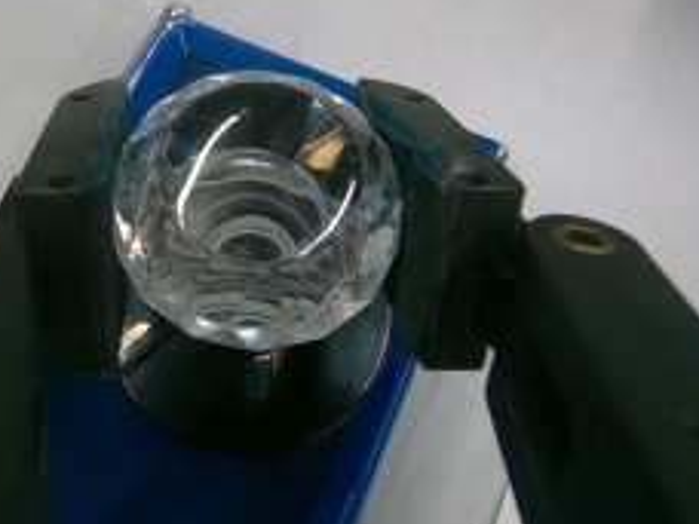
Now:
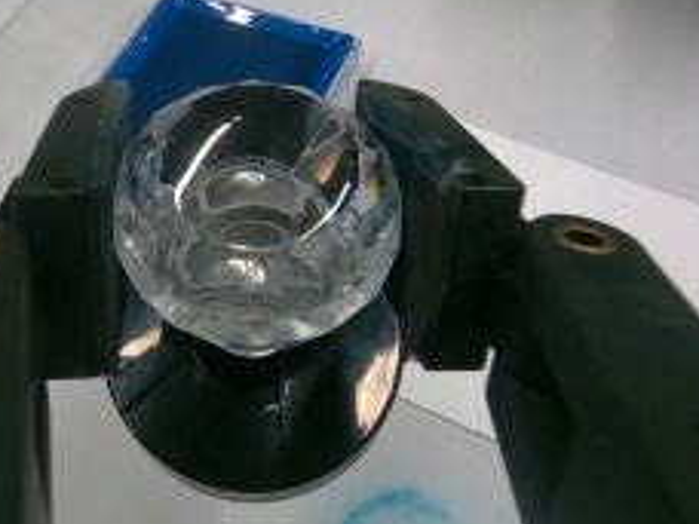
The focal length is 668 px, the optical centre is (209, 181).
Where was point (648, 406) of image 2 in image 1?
on the gripper
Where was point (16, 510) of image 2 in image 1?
on the gripper
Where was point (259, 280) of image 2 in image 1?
moved
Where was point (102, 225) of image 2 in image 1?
on the gripper
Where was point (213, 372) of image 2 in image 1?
moved
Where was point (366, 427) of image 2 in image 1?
moved
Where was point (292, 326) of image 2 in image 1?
moved
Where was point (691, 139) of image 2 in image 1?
out of view
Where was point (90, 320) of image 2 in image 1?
on the gripper
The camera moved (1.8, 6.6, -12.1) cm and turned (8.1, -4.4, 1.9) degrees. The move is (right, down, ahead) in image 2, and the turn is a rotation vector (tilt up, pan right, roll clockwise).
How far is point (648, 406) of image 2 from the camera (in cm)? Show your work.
Match in image 1: it moves with the camera, so can't triangulate
Depth ≈ 5.4 cm
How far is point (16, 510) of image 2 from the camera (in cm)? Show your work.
Match in image 1: it moves with the camera, so can't triangulate
Depth ≈ 4.7 cm
